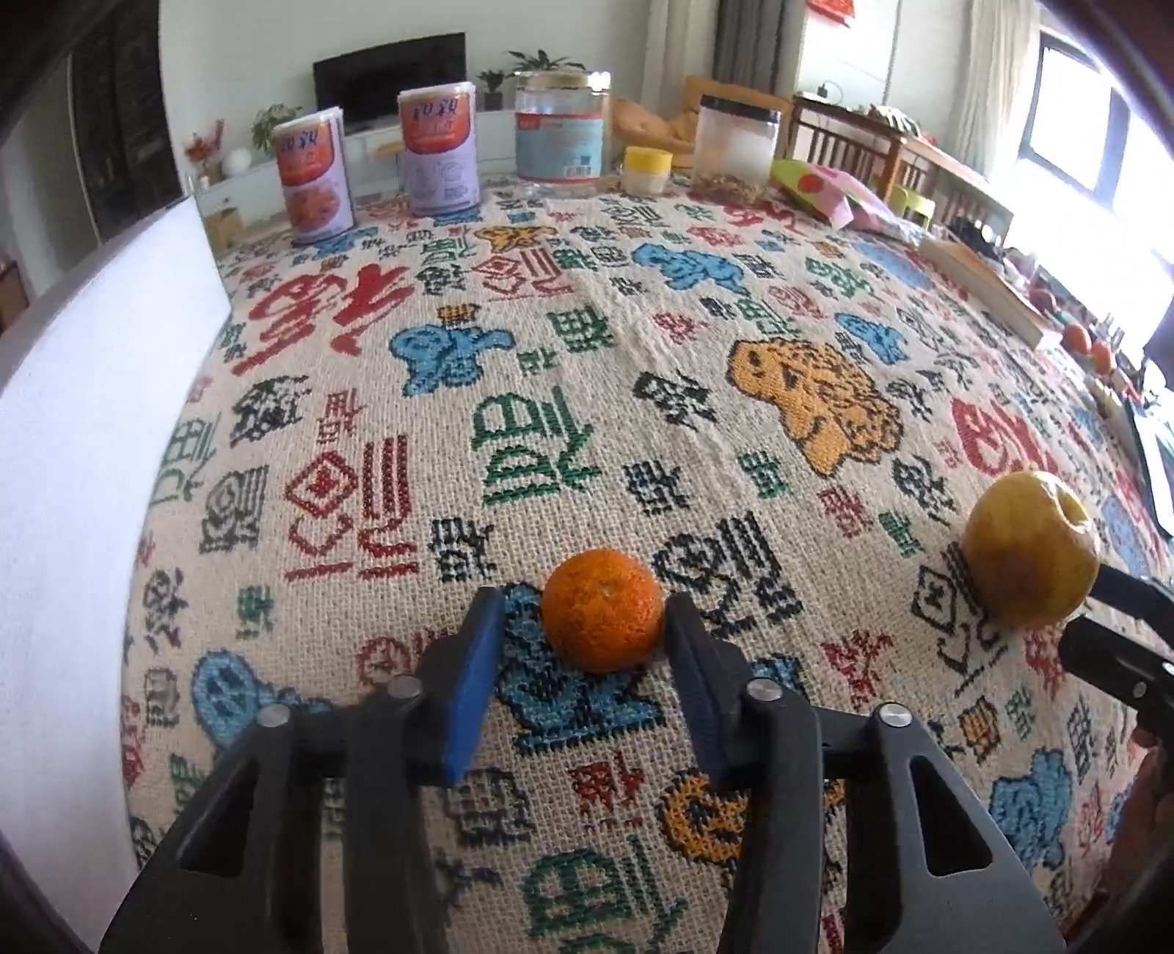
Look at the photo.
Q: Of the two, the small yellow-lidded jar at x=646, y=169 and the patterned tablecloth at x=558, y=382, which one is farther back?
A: The small yellow-lidded jar
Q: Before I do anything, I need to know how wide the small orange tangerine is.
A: 31 mm
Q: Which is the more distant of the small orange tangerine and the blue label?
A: The blue label
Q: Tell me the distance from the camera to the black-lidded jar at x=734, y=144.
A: 336 mm
